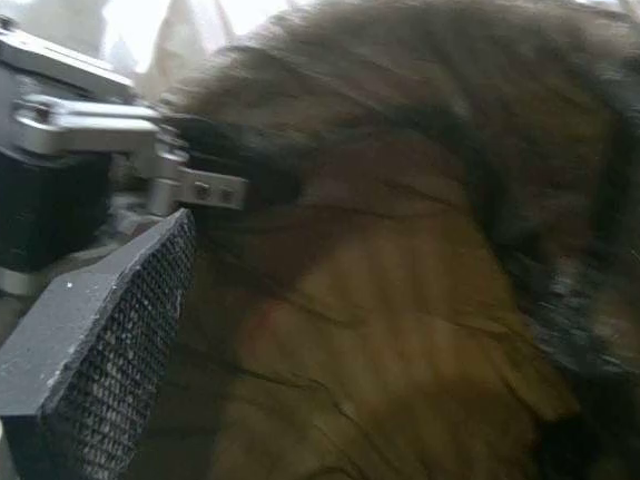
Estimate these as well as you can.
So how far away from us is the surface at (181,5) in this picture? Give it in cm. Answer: 60.2 cm
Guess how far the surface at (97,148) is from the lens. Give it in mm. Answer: 202 mm
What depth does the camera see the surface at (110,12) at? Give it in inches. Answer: 23.2 in
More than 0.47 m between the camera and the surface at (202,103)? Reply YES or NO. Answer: NO
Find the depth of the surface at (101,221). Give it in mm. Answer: 216 mm
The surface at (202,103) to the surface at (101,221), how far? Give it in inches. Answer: 2.1 in
